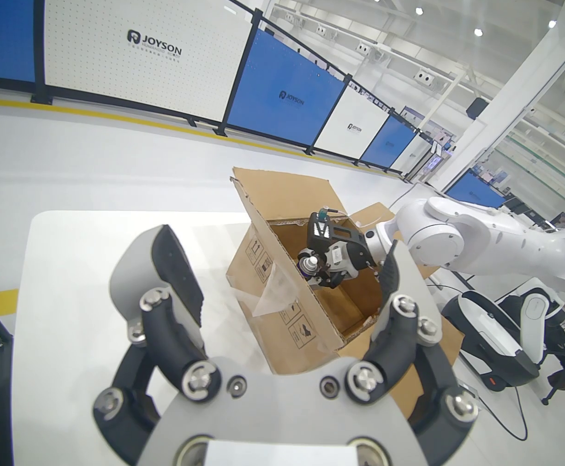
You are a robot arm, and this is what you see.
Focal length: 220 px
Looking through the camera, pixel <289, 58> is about 7.3 ft away.
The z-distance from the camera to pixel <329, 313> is 1.7 ft.
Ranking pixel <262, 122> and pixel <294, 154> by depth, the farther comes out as pixel <294, 154>.
